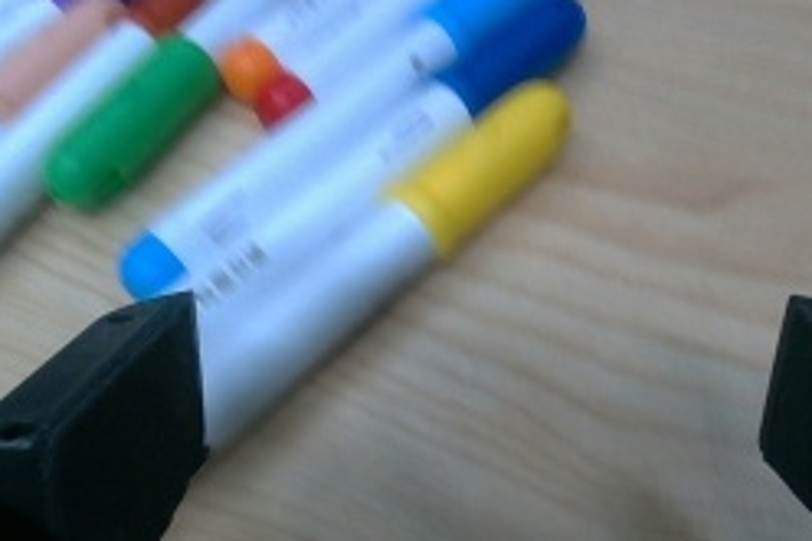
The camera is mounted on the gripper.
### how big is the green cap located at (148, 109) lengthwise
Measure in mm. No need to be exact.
Around 48mm.

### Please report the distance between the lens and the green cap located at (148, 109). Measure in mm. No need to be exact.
Around 157mm.

